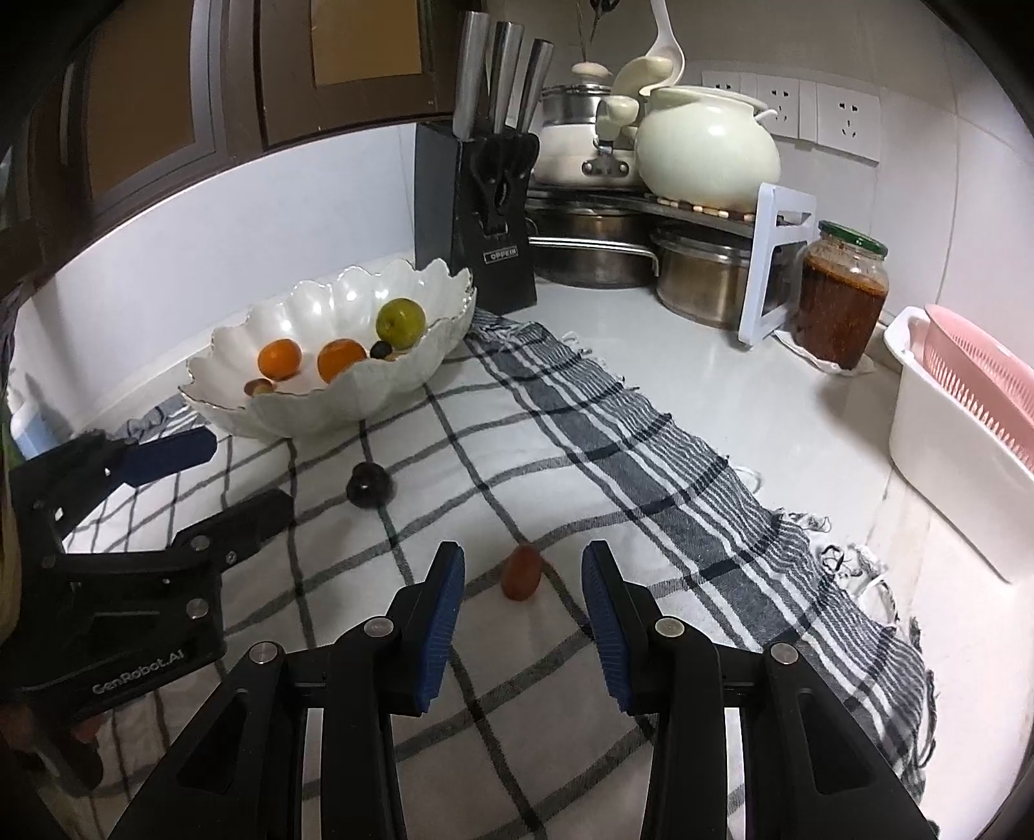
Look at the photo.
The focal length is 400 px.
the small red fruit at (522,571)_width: 1.9 centimetres
